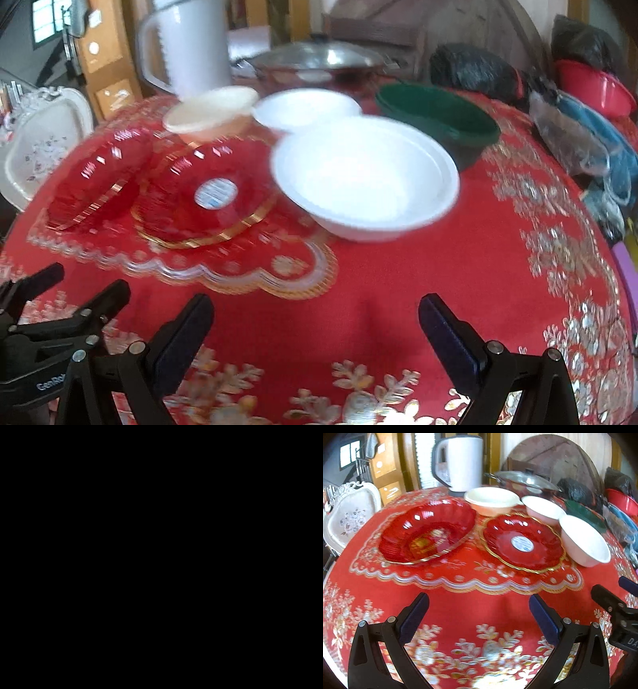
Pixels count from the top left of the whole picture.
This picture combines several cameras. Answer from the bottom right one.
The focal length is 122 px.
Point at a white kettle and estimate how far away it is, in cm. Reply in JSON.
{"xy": [460, 462], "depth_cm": 30.3}
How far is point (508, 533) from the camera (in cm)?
24.1
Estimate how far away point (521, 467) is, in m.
0.664
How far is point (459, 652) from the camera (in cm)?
11.1
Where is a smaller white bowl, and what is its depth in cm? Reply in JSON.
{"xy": [543, 508], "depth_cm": 31.3}
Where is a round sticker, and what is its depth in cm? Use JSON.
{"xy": [523, 543], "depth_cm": 22.6}
